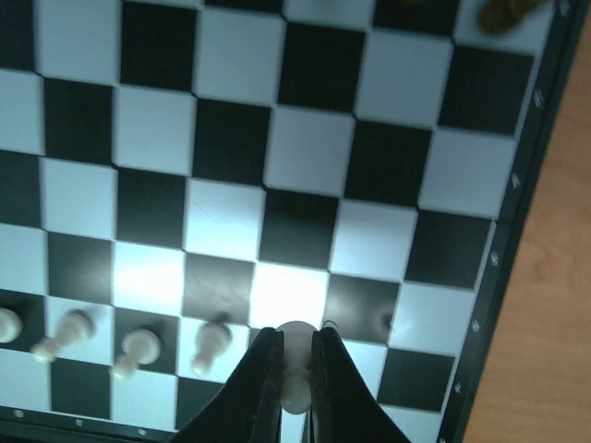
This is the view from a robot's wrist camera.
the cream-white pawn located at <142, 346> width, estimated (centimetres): 2
